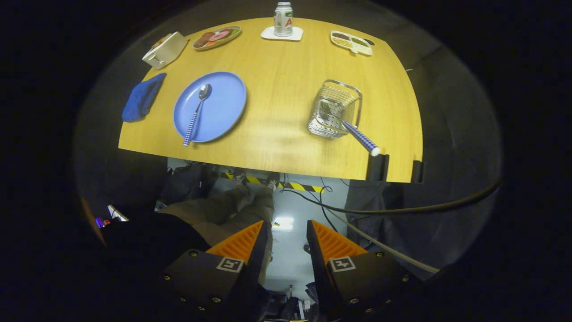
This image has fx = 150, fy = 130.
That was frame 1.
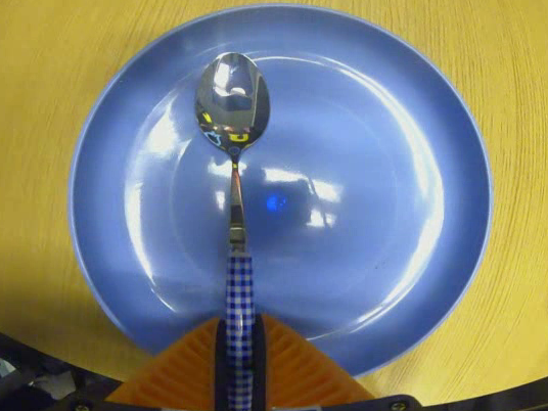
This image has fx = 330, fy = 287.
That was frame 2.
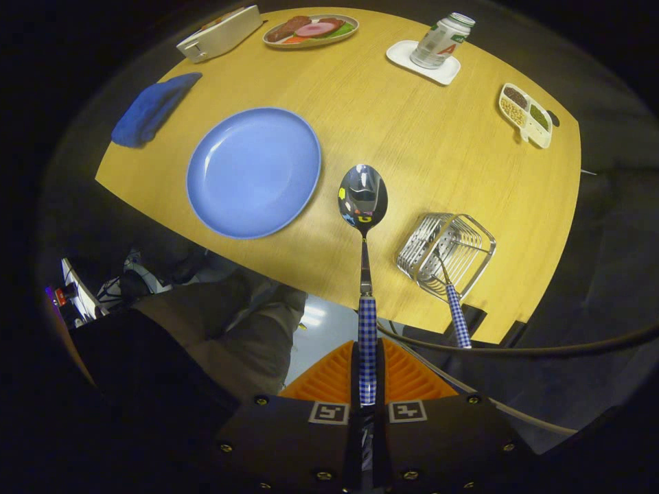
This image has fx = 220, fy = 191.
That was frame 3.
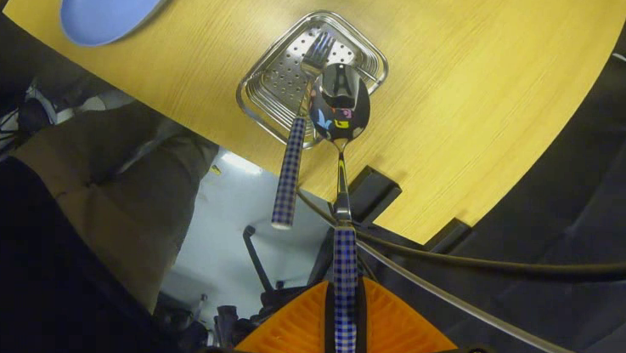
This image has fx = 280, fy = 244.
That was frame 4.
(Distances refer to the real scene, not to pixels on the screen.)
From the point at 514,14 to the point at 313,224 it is 1.130 metres.
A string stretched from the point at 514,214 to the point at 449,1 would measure 0.468 metres.
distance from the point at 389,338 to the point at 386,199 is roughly 0.269 metres
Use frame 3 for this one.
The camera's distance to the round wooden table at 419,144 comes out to 0.288 metres.
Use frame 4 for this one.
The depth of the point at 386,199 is 0.338 metres.
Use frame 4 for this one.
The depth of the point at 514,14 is 0.211 metres.
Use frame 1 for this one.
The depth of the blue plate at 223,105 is 0.295 metres.
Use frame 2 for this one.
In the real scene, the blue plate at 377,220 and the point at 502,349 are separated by 0.172 metres, point to point.
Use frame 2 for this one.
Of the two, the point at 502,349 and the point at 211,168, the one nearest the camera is the point at 211,168.
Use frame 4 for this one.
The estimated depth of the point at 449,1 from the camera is 0.217 metres.
